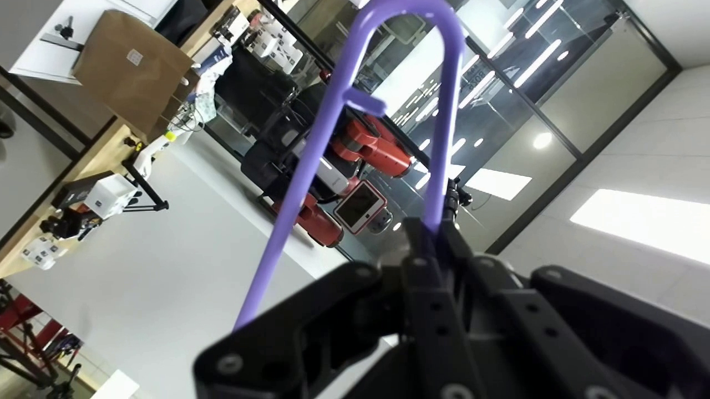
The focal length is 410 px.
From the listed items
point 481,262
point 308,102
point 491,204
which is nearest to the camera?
point 481,262

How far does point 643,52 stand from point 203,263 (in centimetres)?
356.4

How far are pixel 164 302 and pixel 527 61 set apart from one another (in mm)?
3584

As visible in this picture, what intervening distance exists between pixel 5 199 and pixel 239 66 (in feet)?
4.526

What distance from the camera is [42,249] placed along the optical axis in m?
1.588

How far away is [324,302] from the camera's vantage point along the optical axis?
10.5cm

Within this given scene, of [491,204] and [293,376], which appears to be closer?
[293,376]

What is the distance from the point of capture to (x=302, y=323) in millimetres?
97

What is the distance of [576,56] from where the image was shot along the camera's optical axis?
3.723 metres

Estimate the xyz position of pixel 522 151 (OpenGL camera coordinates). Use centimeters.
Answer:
(170.3, 51.8, -418.9)

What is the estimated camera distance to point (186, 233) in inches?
78.44

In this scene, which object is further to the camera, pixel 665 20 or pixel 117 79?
pixel 665 20

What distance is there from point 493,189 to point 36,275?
145.32 inches

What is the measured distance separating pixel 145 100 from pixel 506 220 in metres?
2.985

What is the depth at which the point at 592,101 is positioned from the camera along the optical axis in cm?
342.4

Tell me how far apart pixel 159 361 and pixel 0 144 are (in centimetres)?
131.3

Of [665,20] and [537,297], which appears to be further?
[665,20]

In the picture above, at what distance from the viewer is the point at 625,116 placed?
3.111m

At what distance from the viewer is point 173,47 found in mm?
1176

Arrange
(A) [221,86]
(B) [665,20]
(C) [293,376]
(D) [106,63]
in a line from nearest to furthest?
1. (C) [293,376]
2. (D) [106,63]
3. (A) [221,86]
4. (B) [665,20]

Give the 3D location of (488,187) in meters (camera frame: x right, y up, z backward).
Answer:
(1.386, 0.150, -4.285)

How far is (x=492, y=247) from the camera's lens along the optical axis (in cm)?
335.6

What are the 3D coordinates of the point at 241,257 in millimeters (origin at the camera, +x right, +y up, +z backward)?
(-567, -273, -1999)
